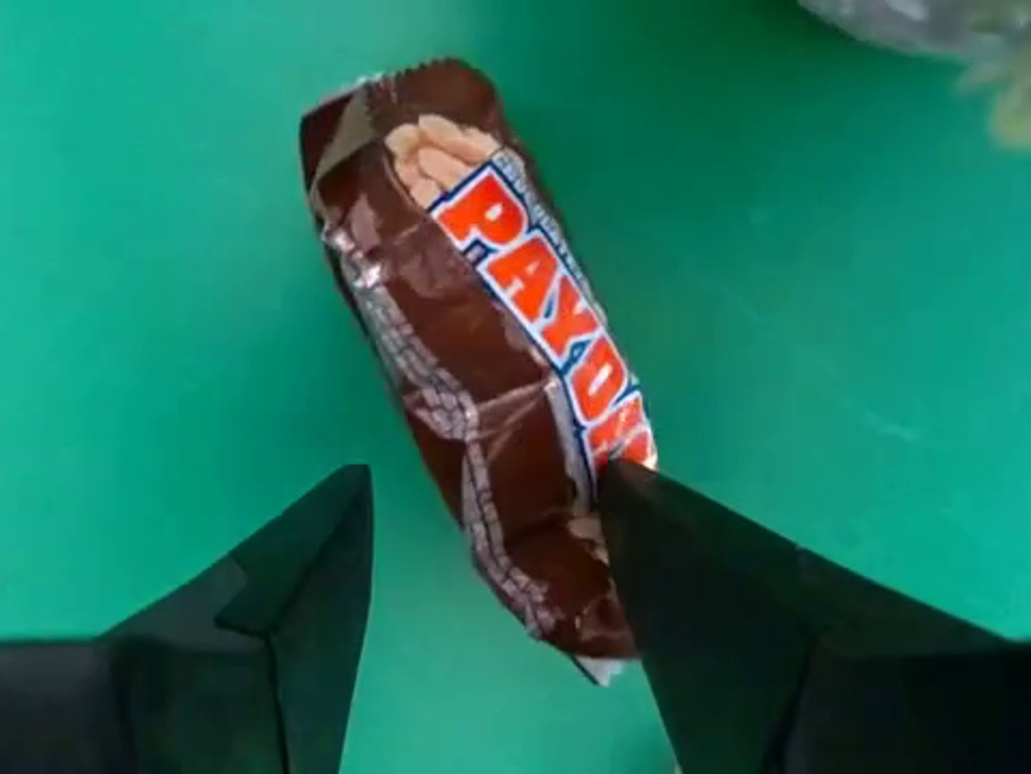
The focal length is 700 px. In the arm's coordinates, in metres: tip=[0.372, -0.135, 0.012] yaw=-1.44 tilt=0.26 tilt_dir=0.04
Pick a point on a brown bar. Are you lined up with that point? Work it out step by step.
Brown bar: pixel (482, 345)
Where the gripper would land: (485, 503)
Gap right in the image ≈ -0.003 m
Gap up in the image ≈ 0.026 m
Image right, in the arm's axes = (cos(yaw), sin(yaw)) = (cos(-1.44), sin(-1.44)) = (0.130, -0.991)
Image up, in the arm's axes = (-sin(yaw), cos(yaw)) = (0.991, 0.130)
Move = gap right * image right + gap up * image up = -0.003 * (0.130, -0.991) + 0.026 * (0.991, 0.130) = (0.025, 0.006) m
Target = tip + move = (0.372, -0.135) + (0.025, 0.006) = (0.397, -0.129) m
Length of the move = sqrt(0.025^2 + 0.006^2) = 0.026 m
Lined up (within 0.02 m)? 0.026 >= 0.02, so no
